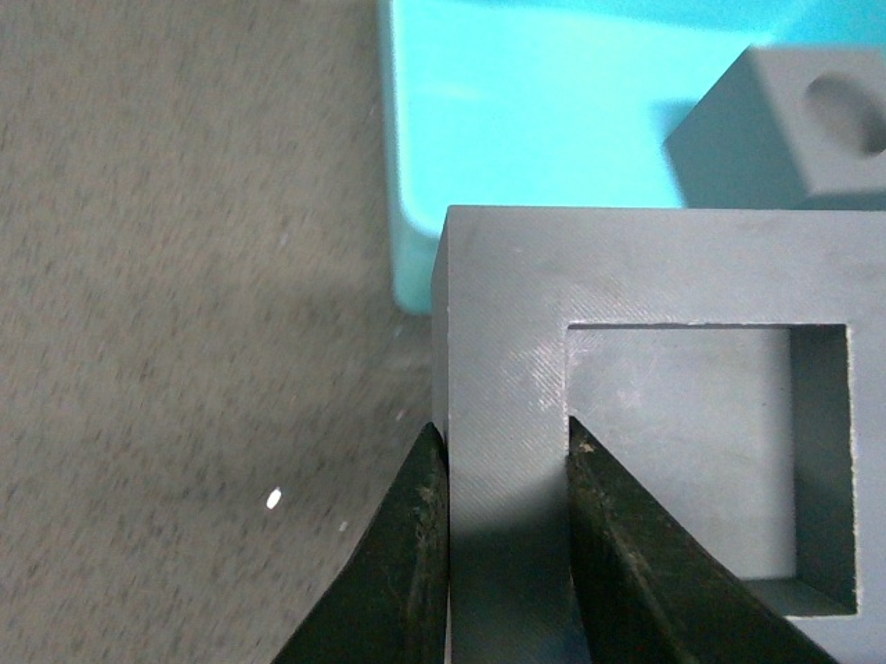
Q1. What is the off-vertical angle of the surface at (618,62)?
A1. Around 89 degrees.

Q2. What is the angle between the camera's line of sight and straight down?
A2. Around 23 degrees.

